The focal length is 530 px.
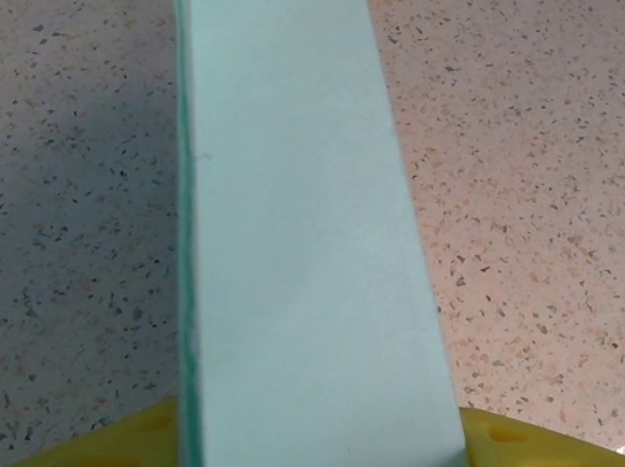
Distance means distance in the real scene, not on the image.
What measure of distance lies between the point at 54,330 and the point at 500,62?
228 millimetres

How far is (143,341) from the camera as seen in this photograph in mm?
180

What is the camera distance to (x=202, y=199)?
0.086m

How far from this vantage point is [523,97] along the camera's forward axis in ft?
0.804

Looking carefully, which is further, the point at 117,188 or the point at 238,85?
the point at 117,188

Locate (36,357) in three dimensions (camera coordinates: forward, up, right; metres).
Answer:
(0.176, -0.041, -0.092)

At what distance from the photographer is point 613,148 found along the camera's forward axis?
0.768 ft

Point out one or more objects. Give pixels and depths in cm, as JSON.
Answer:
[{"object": "box", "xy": [289, 255], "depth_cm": 8.2}]

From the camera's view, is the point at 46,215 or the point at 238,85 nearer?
the point at 238,85

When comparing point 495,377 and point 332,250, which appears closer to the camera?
point 332,250

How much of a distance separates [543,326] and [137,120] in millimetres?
183

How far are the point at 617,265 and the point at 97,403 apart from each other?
20.0cm

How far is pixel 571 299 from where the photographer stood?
0.197 meters

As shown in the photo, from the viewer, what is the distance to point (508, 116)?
0.783 feet

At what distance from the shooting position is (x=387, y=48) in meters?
0.254

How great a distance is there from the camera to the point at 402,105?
0.779ft

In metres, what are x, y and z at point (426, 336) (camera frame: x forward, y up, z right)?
(0.078, -0.016, 0.017)
